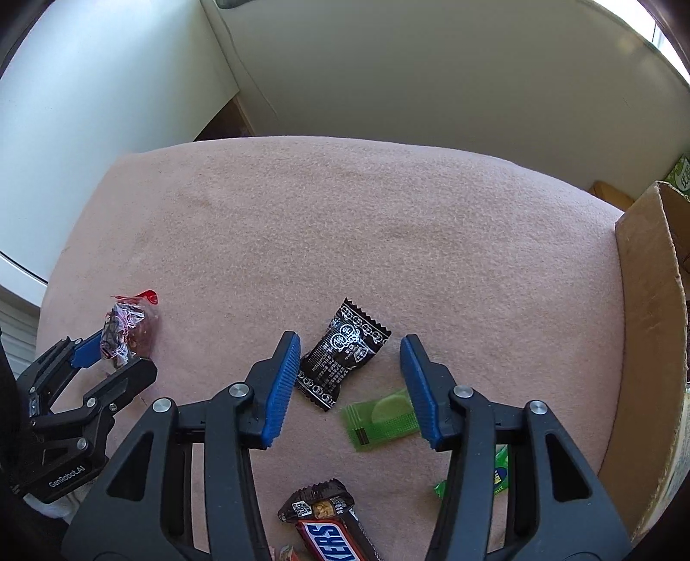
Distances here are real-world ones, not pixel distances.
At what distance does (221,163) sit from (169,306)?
12.8cm

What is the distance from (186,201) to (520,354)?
10.14 inches

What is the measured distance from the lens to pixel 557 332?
109 millimetres

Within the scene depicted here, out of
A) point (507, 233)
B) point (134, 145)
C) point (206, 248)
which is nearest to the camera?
point (507, 233)

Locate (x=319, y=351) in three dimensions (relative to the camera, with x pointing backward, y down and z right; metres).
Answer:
(-0.124, 0.038, -0.013)

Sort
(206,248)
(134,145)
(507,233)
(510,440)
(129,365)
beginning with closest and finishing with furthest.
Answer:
(510,440) < (129,365) < (507,233) < (206,248) < (134,145)

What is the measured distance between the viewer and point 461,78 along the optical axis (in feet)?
1.246

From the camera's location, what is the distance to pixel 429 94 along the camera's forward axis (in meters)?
0.441

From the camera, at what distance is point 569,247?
125 millimetres

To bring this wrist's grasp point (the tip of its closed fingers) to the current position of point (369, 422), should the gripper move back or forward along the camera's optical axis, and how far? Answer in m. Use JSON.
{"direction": "back", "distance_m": 0.019}

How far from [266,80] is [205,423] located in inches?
26.69

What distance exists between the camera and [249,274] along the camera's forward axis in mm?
152

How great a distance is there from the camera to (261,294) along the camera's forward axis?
5.73 inches

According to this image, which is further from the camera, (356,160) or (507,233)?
(356,160)

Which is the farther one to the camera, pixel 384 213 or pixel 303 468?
pixel 384 213

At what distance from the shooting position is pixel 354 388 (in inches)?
4.68

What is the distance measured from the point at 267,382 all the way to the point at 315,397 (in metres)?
0.044

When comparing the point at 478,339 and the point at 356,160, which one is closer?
the point at 478,339

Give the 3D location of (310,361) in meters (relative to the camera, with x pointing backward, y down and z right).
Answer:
(-0.124, 0.043, -0.017)

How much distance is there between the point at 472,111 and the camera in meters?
0.441

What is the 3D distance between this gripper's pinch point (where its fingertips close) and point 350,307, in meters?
0.019

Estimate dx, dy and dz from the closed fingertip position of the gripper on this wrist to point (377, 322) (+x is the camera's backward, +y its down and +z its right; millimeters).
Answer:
(-1, -12, 14)

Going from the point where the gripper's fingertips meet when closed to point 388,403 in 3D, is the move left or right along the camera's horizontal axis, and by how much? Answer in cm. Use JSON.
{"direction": "right", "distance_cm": 1.8}

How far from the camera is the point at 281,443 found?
4.39 inches

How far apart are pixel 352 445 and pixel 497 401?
0.073m

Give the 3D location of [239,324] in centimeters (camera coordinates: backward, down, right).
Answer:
(-14.0, 2.9, -6.0)

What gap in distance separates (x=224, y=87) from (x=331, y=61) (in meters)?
0.273
